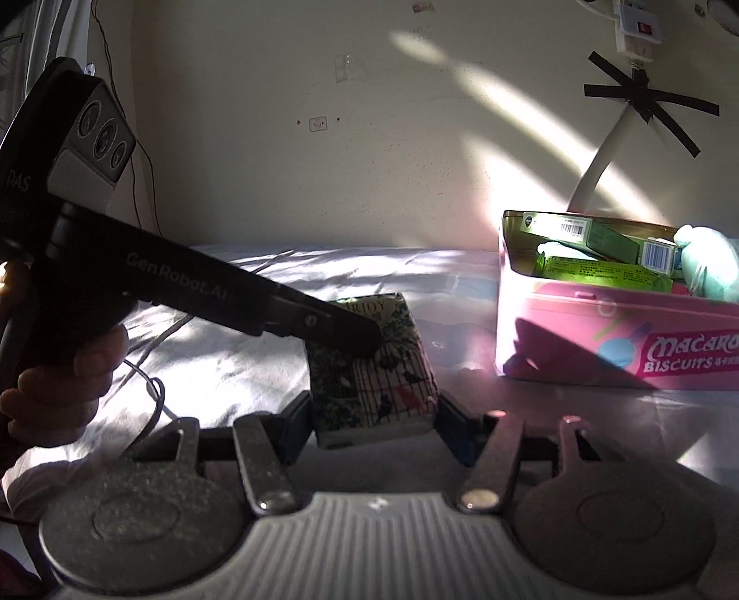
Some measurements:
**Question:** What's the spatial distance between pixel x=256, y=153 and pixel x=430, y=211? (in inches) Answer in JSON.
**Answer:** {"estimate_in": 14}

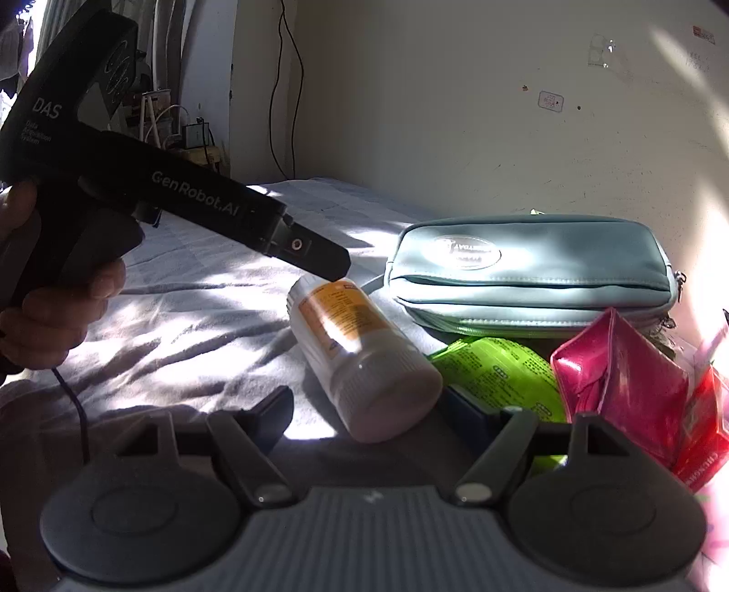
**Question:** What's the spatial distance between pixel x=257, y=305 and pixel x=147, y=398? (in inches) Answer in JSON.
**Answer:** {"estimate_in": 5}

